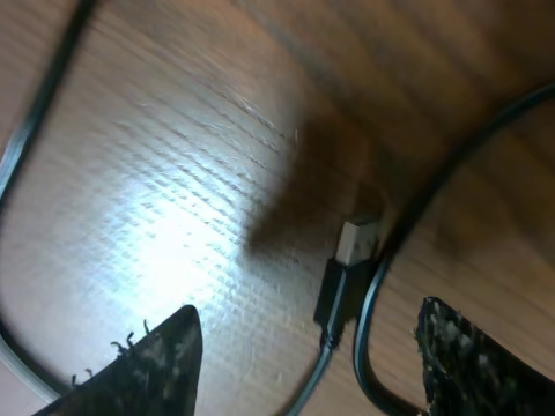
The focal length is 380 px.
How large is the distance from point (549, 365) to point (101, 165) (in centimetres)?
15.6

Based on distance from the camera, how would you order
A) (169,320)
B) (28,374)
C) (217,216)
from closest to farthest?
(169,320) < (217,216) < (28,374)

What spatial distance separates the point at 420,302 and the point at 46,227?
119mm

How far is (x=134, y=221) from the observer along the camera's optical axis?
11.7 cm

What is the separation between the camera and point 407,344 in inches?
4.76

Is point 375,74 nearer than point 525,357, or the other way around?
point 375,74

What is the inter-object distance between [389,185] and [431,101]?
2.5cm

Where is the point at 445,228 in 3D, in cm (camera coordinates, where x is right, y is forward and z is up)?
(4.9, 10.7, -0.6)

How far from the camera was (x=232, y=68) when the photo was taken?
0.099 m

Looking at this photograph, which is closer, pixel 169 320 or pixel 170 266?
pixel 169 320

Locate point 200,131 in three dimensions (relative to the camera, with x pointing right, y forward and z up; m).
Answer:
(-0.021, 0.105, 0.021)

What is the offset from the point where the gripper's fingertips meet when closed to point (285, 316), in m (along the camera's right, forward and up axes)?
(-0.003, 0.027, -0.001)

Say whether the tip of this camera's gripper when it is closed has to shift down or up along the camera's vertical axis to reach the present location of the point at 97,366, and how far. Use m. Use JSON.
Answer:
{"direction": "down", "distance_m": 0.023}

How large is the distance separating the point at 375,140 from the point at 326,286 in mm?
47

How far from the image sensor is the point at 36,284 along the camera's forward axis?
12.9cm

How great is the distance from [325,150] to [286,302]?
50 mm

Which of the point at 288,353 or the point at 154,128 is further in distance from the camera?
the point at 288,353

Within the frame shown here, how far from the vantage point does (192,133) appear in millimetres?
106

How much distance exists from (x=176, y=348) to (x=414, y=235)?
71mm

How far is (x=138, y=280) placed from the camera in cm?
12.4

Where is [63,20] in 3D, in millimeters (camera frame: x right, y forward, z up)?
(-55, 100, 49)

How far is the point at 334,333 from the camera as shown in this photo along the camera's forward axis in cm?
12.1

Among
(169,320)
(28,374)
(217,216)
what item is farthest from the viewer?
(28,374)

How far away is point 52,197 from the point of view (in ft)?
0.385

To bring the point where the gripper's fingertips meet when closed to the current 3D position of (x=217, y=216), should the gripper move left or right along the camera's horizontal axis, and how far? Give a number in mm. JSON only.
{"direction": "left", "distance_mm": 23}

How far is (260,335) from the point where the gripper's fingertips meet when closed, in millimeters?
34

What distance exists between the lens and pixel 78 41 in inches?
3.98
